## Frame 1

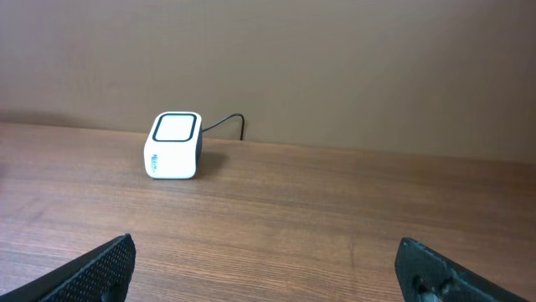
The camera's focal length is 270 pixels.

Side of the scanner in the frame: left.
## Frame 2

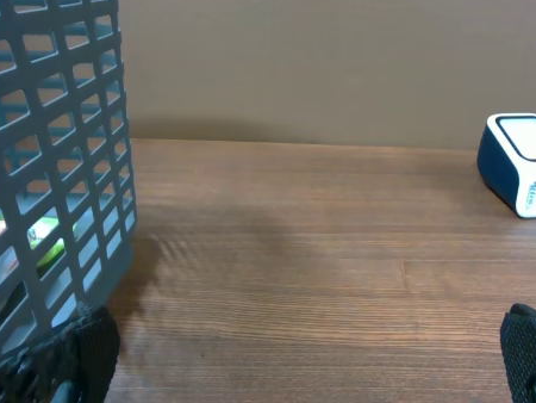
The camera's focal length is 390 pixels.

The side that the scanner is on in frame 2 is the right.
